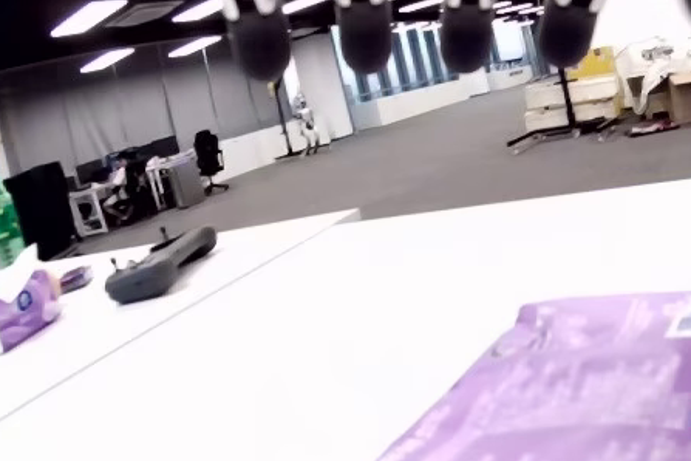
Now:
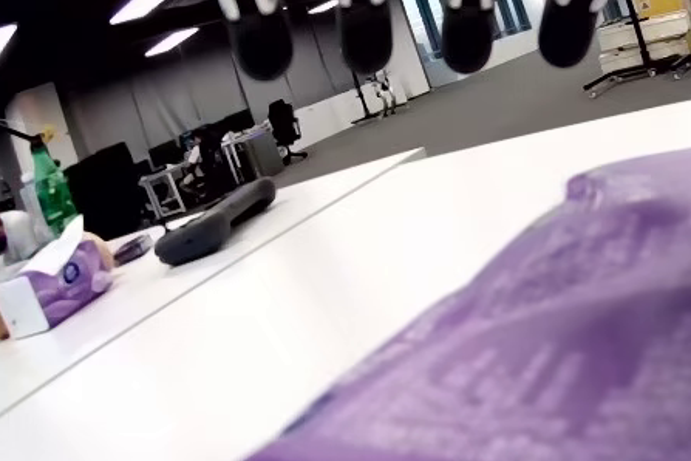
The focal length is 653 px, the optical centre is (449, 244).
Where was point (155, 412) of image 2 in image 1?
[133, 454]
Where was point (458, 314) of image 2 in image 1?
[455, 422]
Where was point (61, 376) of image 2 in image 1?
[25, 406]
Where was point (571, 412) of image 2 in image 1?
out of view
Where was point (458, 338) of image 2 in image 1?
[462, 442]
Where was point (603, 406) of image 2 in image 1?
out of view
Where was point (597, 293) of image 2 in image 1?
[554, 420]
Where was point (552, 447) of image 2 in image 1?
out of view
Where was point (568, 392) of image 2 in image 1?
out of view
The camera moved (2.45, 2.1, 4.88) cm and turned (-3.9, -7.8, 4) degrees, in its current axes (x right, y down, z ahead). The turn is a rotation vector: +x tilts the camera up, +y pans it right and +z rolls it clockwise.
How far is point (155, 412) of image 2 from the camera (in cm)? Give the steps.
Same point in image 1: (133, 454)
Lens distortion: too large to triangulate
Depth ≈ 29.4 cm
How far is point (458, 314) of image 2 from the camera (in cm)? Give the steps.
Same point in image 1: (455, 422)
Lens distortion: small
Without the rotation = (455, 422) rotated by (3.9, 7.8, -4) degrees = (555, 373)
Shift in x = 555 - 458 = 97 px
Pixels from centre = 555 - 449 = 106 px
Depth = (focal length * move right - pixels from centre * move ahead) / shift = (653 * 2.45 - 106 * 4.88) / 97 = (1599.85 - 517.28) / 97 = 1082.57 / 97 = 11.2 cm
